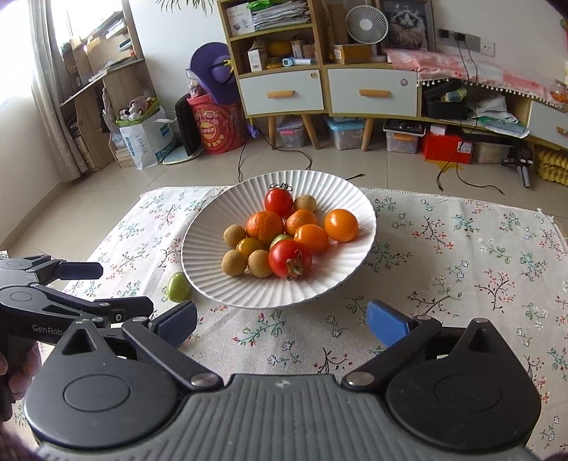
<question>Suppose the picture is spun 180°: on which side of the tomato at (x=288, y=256) does the light green fruit at (x=178, y=285) land, left or right?</question>
<answer>right</answer>
<question>A hand reaching in from which edge of the photo is more likely to knock the light green fruit at (x=178, y=285), right or left?</question>
<answer>left</answer>
